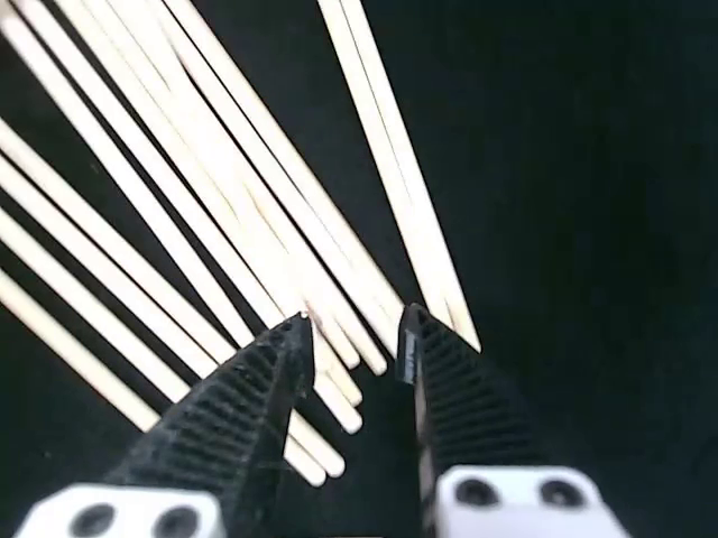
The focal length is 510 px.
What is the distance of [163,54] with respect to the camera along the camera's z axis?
0.14 meters

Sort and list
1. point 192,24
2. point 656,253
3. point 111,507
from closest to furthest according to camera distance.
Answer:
point 111,507 < point 192,24 < point 656,253

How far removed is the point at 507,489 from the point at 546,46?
0.13m

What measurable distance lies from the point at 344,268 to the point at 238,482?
0.08 meters

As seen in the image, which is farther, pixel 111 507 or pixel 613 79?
pixel 613 79

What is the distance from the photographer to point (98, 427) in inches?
5.76

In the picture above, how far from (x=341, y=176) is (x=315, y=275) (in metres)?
0.03

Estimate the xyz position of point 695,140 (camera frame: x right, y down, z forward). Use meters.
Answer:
(0.111, -0.039, 0.166)

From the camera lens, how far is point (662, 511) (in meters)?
0.17

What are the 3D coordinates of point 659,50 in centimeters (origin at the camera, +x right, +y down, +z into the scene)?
(9.8, -6.7, 16.2)

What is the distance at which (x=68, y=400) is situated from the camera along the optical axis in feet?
0.48

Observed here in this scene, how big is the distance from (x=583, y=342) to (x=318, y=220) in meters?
0.10

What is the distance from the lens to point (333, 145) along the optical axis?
5.94 inches

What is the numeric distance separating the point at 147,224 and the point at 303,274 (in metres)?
0.05

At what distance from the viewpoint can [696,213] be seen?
0.17 m

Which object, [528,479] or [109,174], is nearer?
[528,479]

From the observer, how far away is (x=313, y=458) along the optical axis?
0.512 feet

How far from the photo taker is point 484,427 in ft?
0.30

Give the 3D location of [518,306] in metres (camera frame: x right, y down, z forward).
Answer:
(0.053, 0.014, 0.162)

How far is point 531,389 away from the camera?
6.48 inches

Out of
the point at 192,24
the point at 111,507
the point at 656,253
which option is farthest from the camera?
the point at 656,253

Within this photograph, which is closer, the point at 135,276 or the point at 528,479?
the point at 528,479
